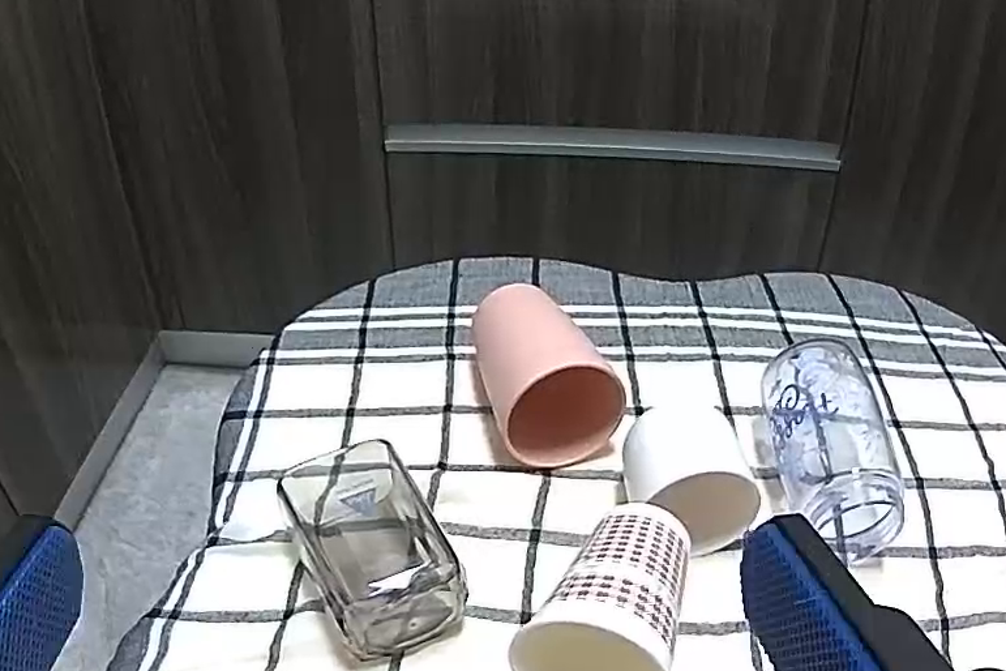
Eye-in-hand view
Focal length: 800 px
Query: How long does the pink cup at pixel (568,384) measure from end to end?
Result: 11.8 cm
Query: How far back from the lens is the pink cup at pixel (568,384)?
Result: 46.5 cm
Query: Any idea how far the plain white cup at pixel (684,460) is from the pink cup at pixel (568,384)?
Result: 10.5 cm
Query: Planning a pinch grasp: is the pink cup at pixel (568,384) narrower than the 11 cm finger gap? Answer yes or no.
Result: Yes
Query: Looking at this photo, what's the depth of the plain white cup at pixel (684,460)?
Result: 37.2 cm
